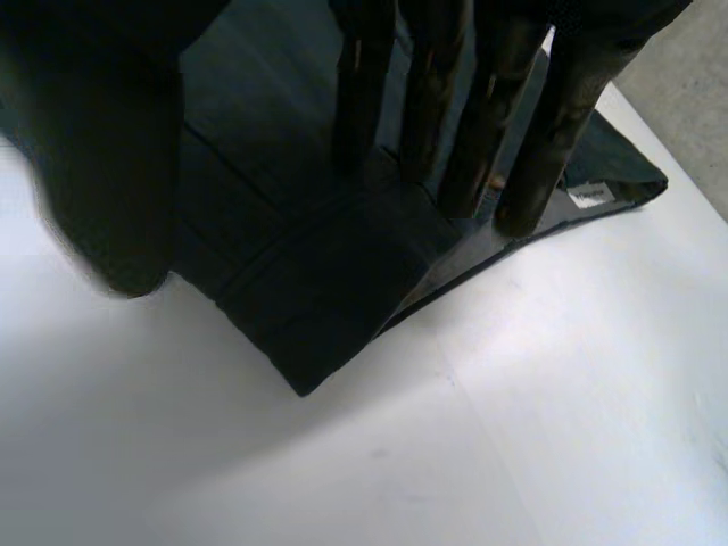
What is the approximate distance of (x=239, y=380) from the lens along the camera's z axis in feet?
0.439

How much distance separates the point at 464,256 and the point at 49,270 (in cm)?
16.0

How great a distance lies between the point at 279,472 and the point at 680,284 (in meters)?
0.355

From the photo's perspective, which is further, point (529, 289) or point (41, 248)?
point (529, 289)

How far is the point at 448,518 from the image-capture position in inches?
5.74

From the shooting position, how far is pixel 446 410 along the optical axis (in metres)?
0.168

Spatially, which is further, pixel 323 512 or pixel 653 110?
pixel 653 110

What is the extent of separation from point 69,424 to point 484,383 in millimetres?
144

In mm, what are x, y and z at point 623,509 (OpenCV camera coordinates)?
(113, 103, 190)

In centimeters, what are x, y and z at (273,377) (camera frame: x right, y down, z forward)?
(-2.7, 3.4, 14.0)

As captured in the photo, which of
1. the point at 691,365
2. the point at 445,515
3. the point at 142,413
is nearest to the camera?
the point at 142,413

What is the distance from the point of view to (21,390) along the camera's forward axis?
10.5cm

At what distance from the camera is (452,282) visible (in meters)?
0.207

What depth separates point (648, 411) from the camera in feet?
0.774

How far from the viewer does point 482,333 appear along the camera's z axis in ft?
0.656

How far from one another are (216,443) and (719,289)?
44.4 centimetres

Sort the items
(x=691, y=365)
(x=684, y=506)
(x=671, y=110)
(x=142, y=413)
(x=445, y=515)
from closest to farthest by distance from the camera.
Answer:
(x=142, y=413)
(x=445, y=515)
(x=684, y=506)
(x=691, y=365)
(x=671, y=110)

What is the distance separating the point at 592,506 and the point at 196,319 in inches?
6.77

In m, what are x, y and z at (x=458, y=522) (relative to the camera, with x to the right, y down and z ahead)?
(0.033, 0.084, 0.147)

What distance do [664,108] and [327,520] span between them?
656mm

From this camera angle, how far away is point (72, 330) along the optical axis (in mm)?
117

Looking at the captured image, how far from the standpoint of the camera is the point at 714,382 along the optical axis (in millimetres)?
291

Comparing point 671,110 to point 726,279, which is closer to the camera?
point 726,279
